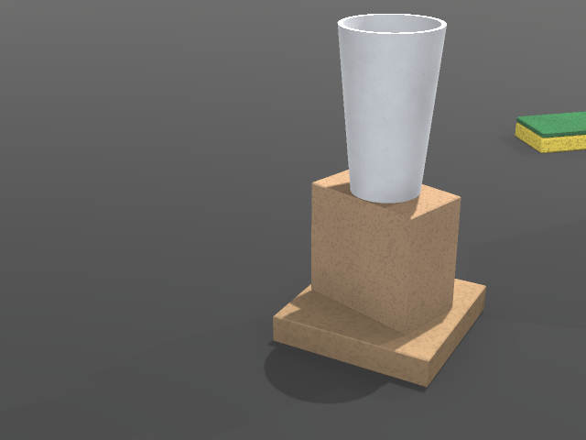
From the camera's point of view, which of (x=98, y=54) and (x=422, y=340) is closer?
(x=422, y=340)

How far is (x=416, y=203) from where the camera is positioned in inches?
20.93

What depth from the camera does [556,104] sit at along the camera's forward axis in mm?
1114

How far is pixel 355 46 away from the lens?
1.620ft

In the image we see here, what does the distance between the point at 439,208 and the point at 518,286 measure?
6.10 inches

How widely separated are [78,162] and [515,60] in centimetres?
76.3

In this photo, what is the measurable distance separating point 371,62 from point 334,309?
0.579 feet

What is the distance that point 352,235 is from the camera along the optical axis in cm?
55.3

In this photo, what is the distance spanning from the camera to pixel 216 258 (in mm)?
697

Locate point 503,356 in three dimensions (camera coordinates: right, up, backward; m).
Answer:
(0.140, -0.091, -0.558)

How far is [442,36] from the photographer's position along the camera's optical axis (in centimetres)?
49.9

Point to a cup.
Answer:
(389,100)

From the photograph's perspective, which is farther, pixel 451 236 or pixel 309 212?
pixel 309 212

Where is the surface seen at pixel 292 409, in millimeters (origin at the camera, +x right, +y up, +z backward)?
(0, -115, -507)

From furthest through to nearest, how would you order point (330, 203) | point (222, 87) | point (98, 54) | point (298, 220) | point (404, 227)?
point (98, 54)
point (222, 87)
point (298, 220)
point (330, 203)
point (404, 227)

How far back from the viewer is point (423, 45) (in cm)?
48.8

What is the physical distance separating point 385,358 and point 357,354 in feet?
0.064

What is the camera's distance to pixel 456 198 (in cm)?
54.1
